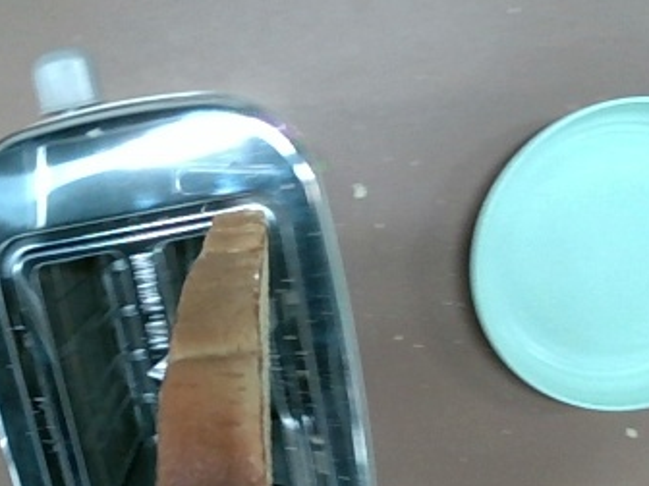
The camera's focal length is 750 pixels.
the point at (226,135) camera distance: 290 millimeters
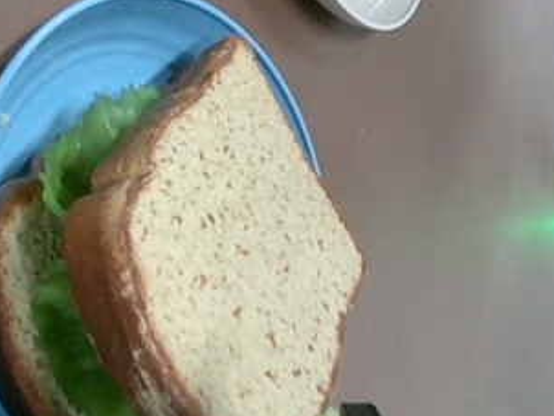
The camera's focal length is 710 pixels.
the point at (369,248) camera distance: 445 millimeters
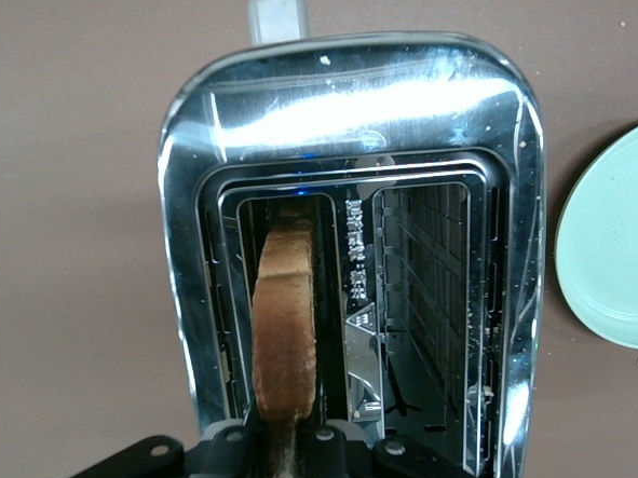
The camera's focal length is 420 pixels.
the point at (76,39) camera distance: 305 millimeters
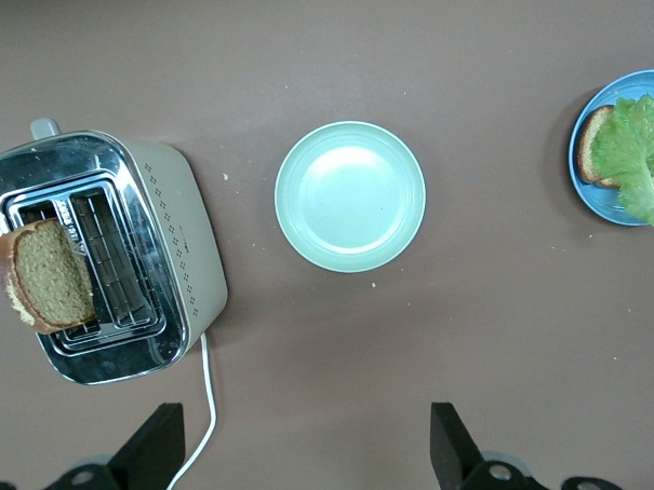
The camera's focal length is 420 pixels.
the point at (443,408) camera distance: 142 millimeters
